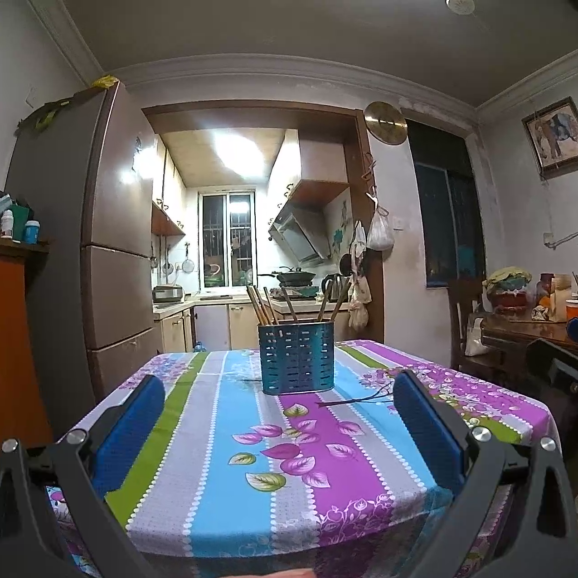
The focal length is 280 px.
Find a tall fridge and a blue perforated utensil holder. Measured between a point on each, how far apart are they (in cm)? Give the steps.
Tall fridge: at (90, 291), depth ≈ 75.0 cm
Blue perforated utensil holder: at (296, 352), depth ≈ 51.8 cm
Gap in the image plane ≈ 65.4 cm
Depth gap = 75.0 - 51.8 = 23.2 cm
Straight-line distance = √(gap in the image plane² + depth gap²) = √(65.4² + 23.2²) = 69.4 cm
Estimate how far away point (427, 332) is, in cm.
167.2
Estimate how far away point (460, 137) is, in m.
1.82
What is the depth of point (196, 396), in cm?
51.3
